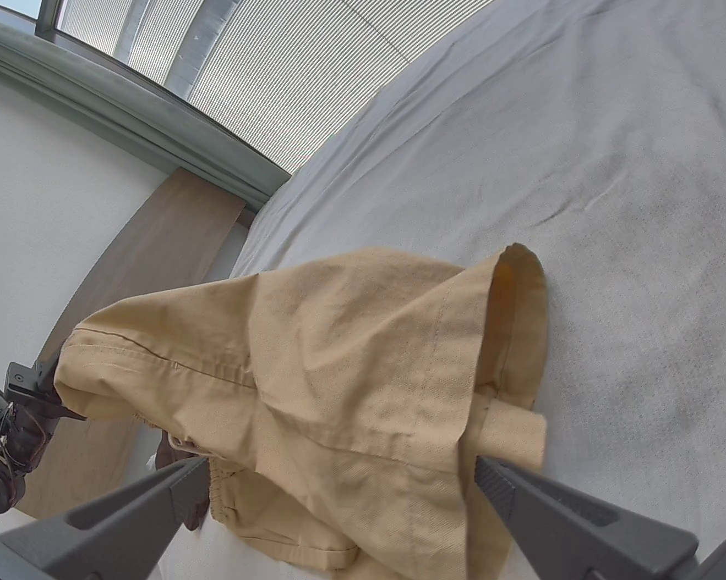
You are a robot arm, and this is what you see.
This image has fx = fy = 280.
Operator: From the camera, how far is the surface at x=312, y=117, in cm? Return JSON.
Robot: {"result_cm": 113}
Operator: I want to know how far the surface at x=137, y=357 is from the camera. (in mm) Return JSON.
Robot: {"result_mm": 207}
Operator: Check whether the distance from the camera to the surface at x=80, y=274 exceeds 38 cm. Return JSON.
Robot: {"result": true}
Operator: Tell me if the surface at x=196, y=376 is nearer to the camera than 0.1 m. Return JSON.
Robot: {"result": false}
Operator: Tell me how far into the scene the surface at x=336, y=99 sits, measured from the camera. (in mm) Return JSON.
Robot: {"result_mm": 1072}
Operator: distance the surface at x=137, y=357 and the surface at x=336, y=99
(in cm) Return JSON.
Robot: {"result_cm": 122}
